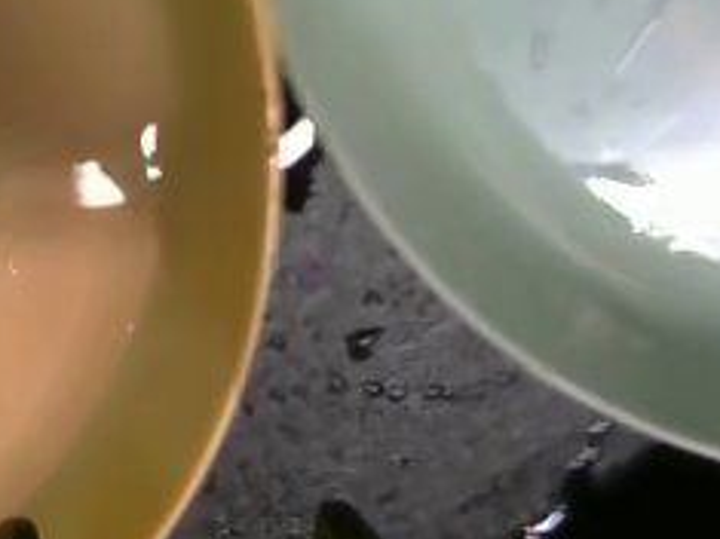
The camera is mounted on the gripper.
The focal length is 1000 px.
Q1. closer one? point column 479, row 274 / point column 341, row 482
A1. point column 479, row 274

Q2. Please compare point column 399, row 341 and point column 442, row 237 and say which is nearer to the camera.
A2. point column 442, row 237

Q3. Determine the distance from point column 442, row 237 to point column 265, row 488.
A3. about 5.4 cm

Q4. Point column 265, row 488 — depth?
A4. about 15.4 cm

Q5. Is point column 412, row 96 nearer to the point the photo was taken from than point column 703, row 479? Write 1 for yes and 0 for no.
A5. 1

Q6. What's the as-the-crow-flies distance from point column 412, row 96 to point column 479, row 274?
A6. about 2.3 cm

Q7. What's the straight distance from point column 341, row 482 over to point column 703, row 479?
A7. about 6.2 cm

